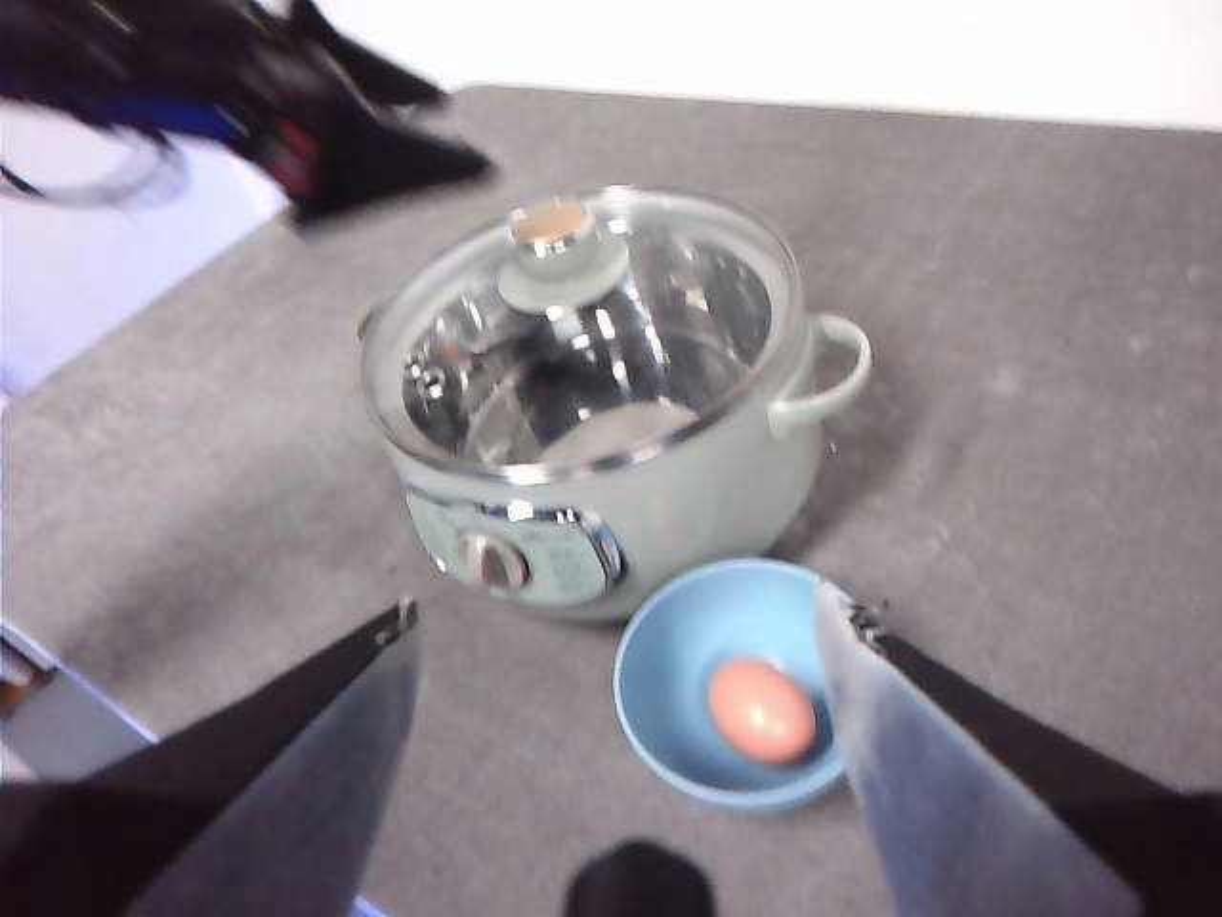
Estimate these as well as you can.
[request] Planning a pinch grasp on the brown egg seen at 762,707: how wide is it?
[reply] 5.3 cm
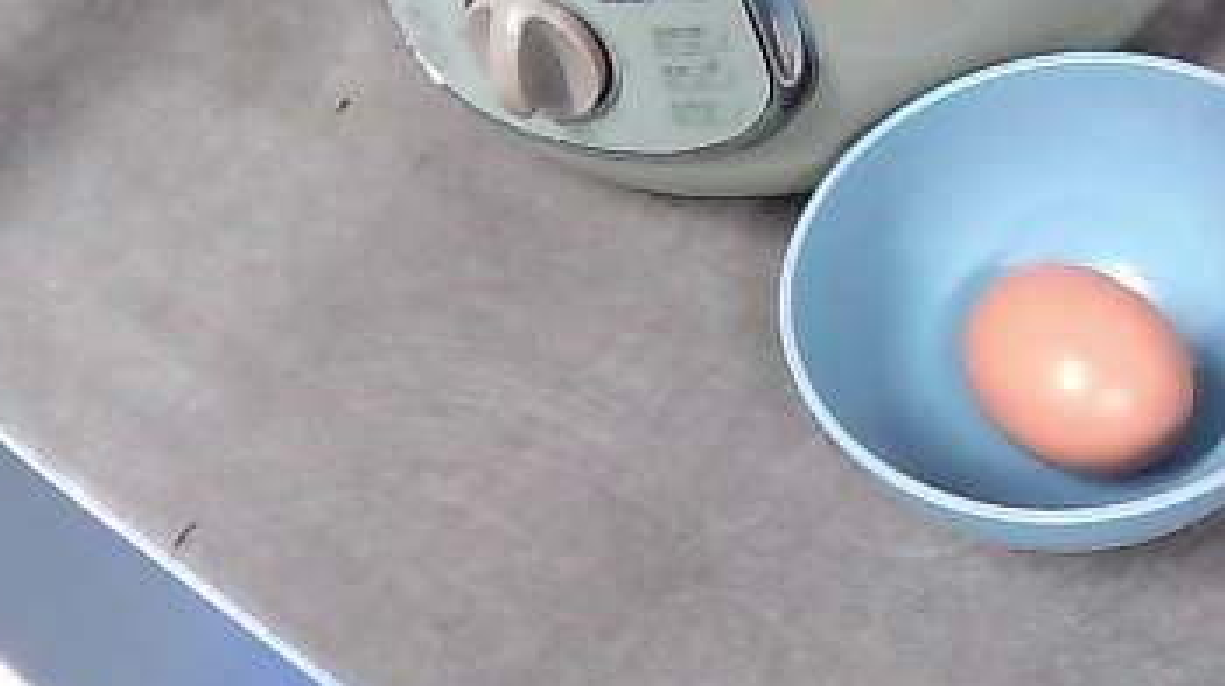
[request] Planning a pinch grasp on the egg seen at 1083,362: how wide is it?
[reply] 5.4 cm
